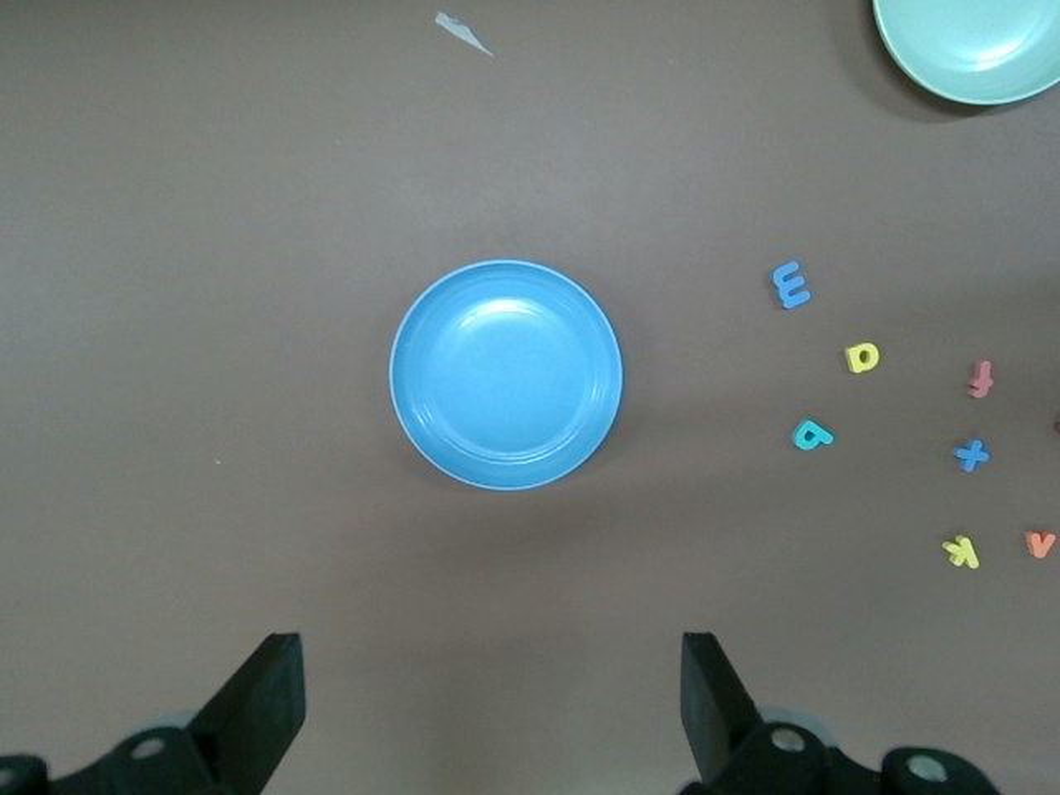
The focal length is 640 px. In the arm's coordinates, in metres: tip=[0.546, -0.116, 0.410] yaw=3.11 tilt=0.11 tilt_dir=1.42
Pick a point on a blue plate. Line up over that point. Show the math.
Blue plate: pixel (505, 363)
Where the gripper would land: (529, 383)
Offset right in the image ≈ -0.021 m
Offset up in the image ≈ 0.017 m
Image right, in the arm's axes = (cos(yaw), sin(yaw)) = (cos(3.11), sin(3.11)) = (-1.000, 0.032)
Image up, in the arm's axes = (-sin(yaw), cos(yaw)) = (-0.032, -1.000)
Move = offset right * image right + offset up * image up = -0.021 * (-1.000, 0.032) + 0.017 * (-0.032, -1.000) = (0.020, -0.018) m
Goal = tip + move = (0.546, -0.116) + (0.020, -0.018) = (0.566, -0.134) m
Distance to move = sqrt(0.020^2 + (-0.018)^2) = 0.027 m
Lined up before the move (within 0.02 m)? 0.027 >= 0.02, so no
